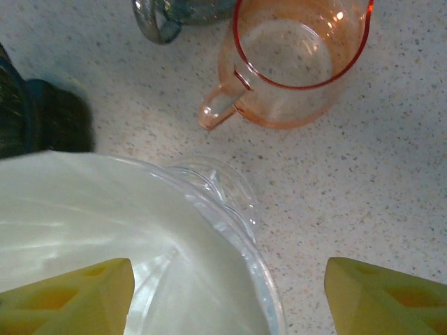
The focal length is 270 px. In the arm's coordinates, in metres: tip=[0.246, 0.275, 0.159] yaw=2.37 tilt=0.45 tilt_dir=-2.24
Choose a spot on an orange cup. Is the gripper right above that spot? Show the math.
Orange cup: at (300, 62)
Going straight down, the gripper lands at: (235, 207)
Error right in the picture ≈ 0.055 m
Error up in the picture ≈ 0.125 m
Picture right, in the arm's axes = (cos(yaw), sin(yaw)) = (cos(2.37), sin(2.37)) = (-0.717, 0.697)
Picture up, in the arm's axes = (-sin(yaw), cos(yaw)) = (-0.697, -0.717)
Move = error right · picture right + error up · picture up = 0.055 · (-0.717, 0.697) + 0.125 · (-0.697, -0.717) = (-0.127, -0.051) m
Goal = tip + move = (0.246, 0.275) + (-0.127, -0.051) = (0.119, 0.224) m
Length of the move = √((-0.127)² + (-0.051)²) = 0.137 m
Lined up (within 0.02 m)? 0.137 ≥ 0.02, so no
